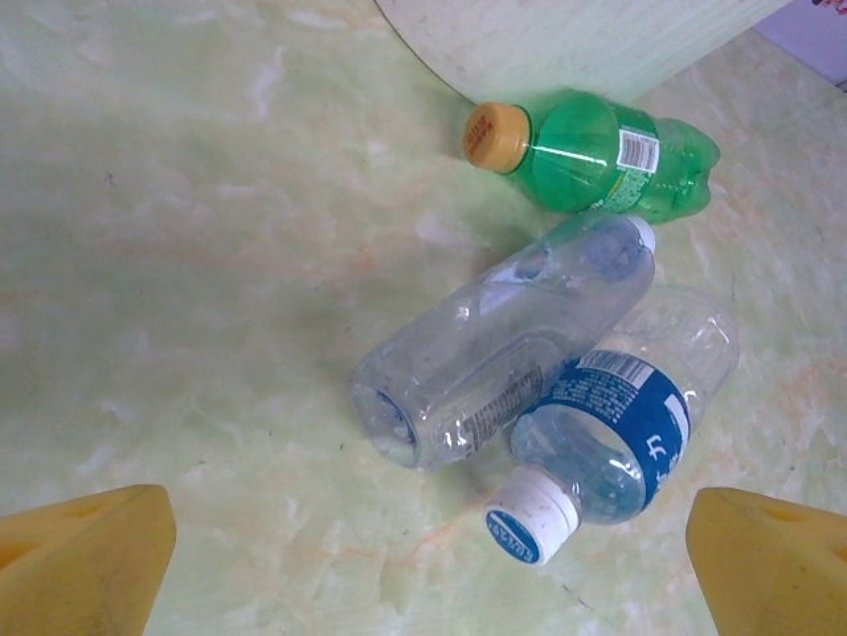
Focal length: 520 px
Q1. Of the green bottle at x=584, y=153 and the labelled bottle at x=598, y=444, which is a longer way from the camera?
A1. The green bottle is deeper.

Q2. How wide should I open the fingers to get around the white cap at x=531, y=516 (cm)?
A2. Around 3 cm across.

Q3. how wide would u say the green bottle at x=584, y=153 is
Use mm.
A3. Probably around 55 mm.

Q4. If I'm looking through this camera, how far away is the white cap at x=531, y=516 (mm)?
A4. Roughly 186 mm.

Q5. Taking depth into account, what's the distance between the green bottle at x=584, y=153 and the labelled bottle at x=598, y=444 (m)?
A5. They're about 0.14 m apart.

